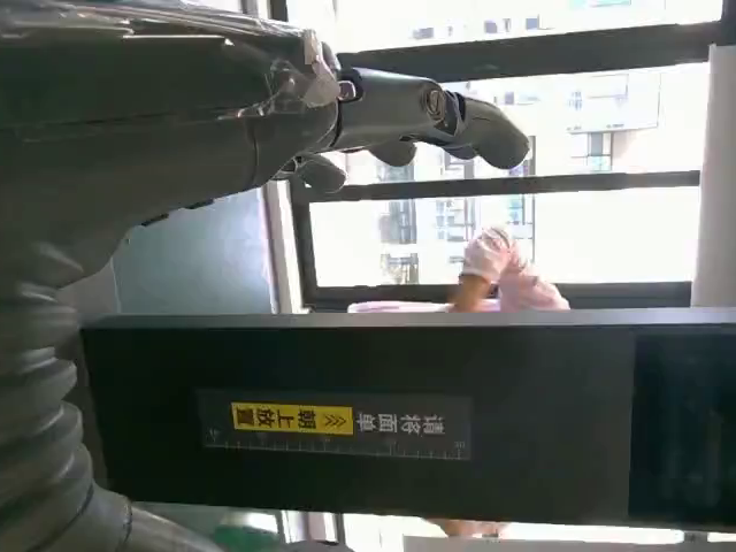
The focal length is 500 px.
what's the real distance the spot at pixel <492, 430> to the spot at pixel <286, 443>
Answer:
around 14.1 centimeters
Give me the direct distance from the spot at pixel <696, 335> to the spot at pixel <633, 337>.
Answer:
around 3.3 centimeters
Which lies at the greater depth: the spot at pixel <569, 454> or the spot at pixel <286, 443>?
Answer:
the spot at pixel <286, 443>
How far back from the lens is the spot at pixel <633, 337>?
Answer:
around 26.7 centimeters
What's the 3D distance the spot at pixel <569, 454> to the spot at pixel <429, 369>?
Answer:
around 9.8 centimeters
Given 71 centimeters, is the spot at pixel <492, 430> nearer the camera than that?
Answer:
yes
